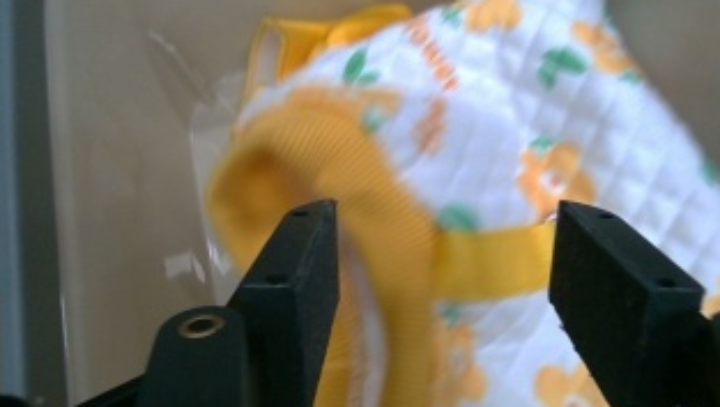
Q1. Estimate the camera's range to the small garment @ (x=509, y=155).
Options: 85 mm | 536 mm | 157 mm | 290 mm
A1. 157 mm

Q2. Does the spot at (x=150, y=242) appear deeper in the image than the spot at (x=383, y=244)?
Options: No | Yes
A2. Yes

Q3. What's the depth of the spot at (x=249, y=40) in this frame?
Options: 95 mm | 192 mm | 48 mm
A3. 192 mm

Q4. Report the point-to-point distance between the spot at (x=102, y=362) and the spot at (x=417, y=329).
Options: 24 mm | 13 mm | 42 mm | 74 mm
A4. 74 mm

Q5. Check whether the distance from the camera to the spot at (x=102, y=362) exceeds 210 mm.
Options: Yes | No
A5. No

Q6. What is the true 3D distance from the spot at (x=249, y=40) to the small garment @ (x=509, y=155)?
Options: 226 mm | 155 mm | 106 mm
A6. 106 mm

